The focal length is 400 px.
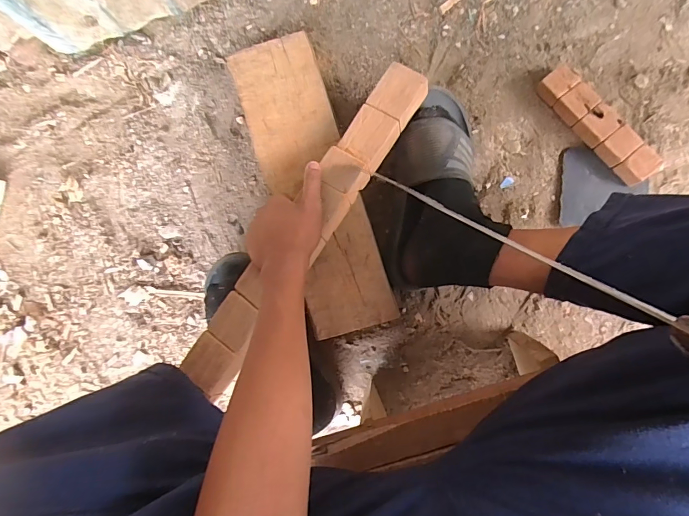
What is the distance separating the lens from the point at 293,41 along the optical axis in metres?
0.52

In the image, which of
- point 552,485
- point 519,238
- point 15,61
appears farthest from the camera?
point 15,61

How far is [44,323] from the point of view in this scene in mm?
630

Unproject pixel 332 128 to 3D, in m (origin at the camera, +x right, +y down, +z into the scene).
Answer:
(-0.014, -0.167, 0.511)

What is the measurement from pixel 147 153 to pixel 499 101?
0.53 meters

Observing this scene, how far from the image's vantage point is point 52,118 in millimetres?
640

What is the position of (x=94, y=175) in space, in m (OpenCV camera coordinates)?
(-0.386, -0.128, 0.629)

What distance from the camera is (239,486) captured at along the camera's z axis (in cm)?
25.3

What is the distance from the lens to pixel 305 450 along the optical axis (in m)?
0.29

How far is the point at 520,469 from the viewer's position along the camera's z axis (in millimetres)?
314

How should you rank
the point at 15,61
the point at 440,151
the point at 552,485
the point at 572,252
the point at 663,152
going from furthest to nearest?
1. the point at 15,61
2. the point at 663,152
3. the point at 440,151
4. the point at 572,252
5. the point at 552,485

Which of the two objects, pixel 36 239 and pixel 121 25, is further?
pixel 36 239

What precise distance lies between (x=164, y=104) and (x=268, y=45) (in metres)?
0.20

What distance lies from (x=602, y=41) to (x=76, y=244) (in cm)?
82.8

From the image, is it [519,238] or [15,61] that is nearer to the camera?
[519,238]

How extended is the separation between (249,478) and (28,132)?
0.68 meters

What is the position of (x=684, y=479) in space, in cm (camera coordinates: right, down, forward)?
(23.6, 15.4, 26.5)

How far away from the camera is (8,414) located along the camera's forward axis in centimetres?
66.1

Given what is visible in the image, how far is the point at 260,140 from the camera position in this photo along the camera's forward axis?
0.53 metres

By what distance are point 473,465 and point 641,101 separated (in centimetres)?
53.0

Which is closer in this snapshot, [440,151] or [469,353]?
[440,151]

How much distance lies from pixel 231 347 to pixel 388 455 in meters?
0.21

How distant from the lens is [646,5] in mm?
527
